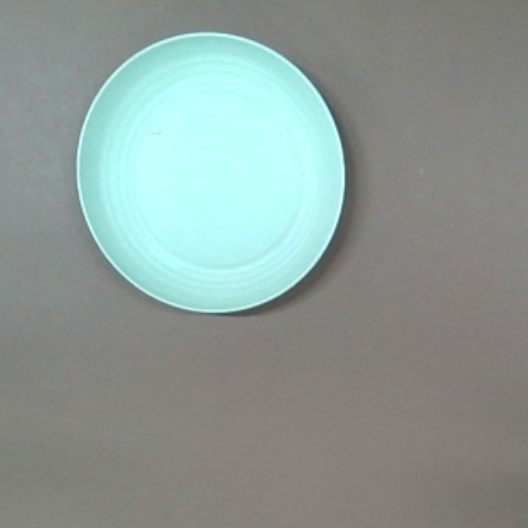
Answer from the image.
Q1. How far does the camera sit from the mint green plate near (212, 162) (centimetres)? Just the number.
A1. 56.1

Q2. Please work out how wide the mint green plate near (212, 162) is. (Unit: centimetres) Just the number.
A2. 22.8

